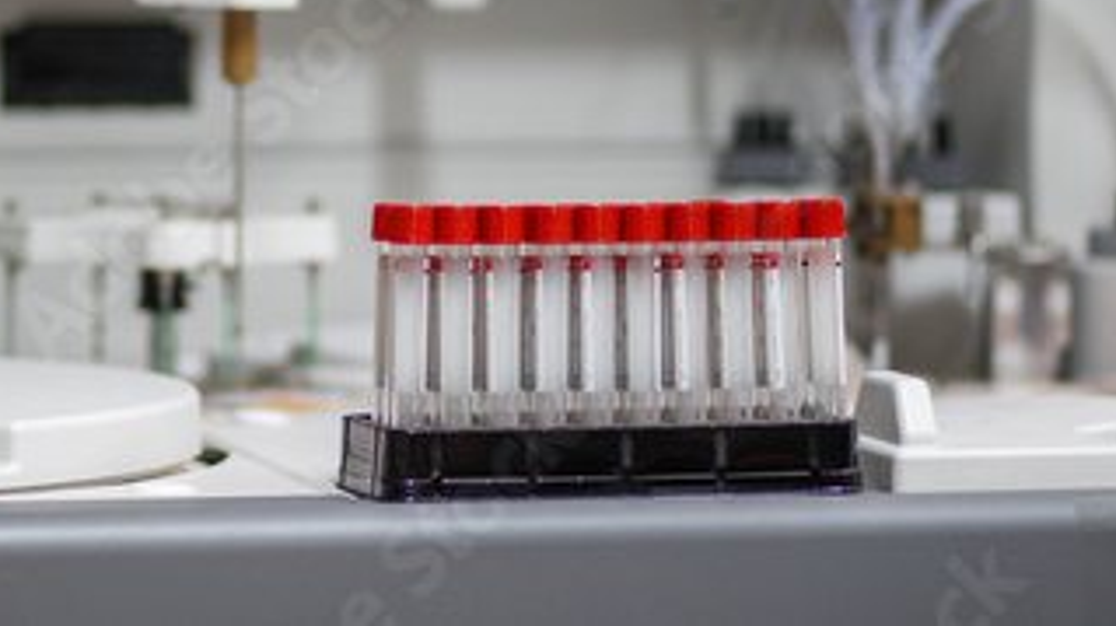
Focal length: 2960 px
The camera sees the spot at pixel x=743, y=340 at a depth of 105.6 centimetres.
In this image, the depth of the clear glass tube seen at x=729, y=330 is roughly 105.5 centimetres.
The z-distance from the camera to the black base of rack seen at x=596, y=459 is 103.5 centimetres.
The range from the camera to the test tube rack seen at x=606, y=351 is 104.8 centimetres.
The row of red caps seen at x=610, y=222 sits 104.4 centimetres from the camera.
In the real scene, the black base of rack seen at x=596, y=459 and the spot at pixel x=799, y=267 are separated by 10.4 centimetres, point to point.
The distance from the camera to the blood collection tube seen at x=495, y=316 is 104.1 centimetres.
